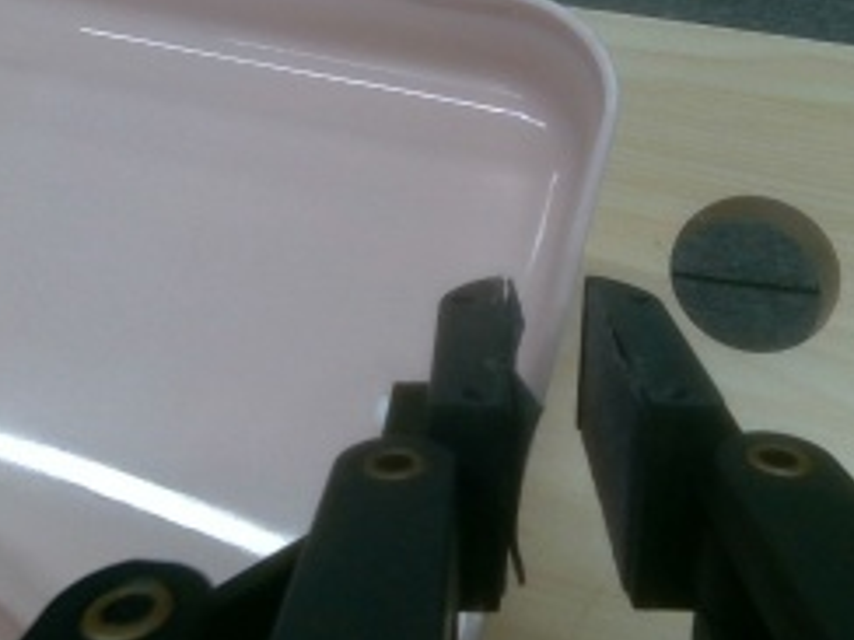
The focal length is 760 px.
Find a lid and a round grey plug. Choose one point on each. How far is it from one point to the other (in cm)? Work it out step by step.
Lid: pixel (134, 169), depth ≈ 18.6 cm
Round grey plug: pixel (754, 274), depth ≈ 23.7 cm
Offset in the image plane ≈ 17.2 cm
Depth offset = 23.7 - 18.6 = 5.1 cm
Distance = sqrt(offset in the image plane^2 + depth offset^2) = sqrt(17.2^2 + 5.1^2) = 17.9 cm
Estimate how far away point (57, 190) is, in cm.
18.7
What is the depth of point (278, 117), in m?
0.184
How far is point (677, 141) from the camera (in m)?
0.239
